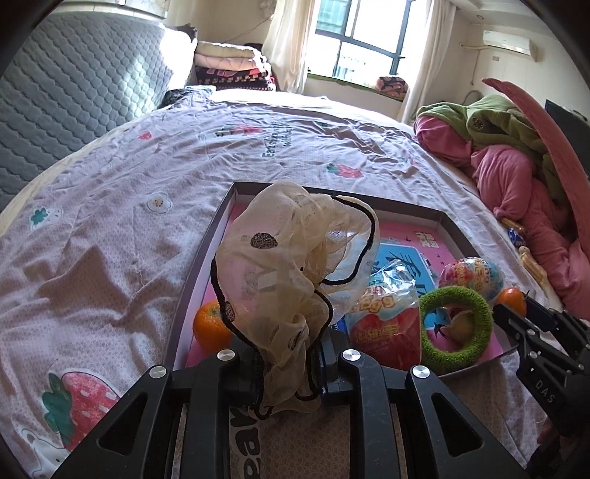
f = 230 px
**Please tell me the depth of the snack packet at 387,324 as seen from the camera.
a. 19.1 centimeters
b. 6.8 centimeters
c. 11.4 centimeters
d. 31.9 centimeters**
c

**Calculate the distance from the sheer beige scarf at 291,265 to the snack packet at 387,324.
a. 7.6 centimeters
b. 12.2 centimeters
c. 19.7 centimeters**
a

**Depth estimate for the sheer beige scarf at 291,265, please.
a. 4.6 centimeters
b. 11.7 centimeters
c. 7.3 centimeters
d. 2.9 centimeters**
c

**Is the camera more than 16 centimeters away from the small orange at 210,326?
a. Yes
b. No**
b

